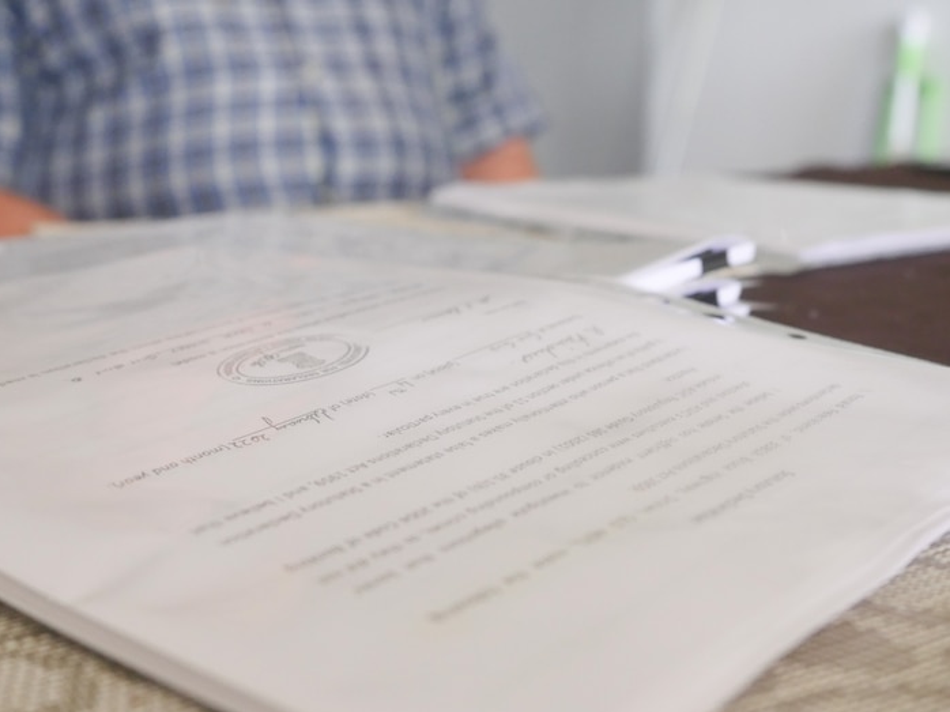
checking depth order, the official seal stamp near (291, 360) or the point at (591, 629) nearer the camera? The point at (591, 629).
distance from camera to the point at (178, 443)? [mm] Close to 406 mm.
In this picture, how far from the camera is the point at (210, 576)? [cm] Estimated at 37.2 cm.
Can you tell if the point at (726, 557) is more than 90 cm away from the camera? No.
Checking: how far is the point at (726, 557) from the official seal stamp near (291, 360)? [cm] Somewhere around 12.4 cm.
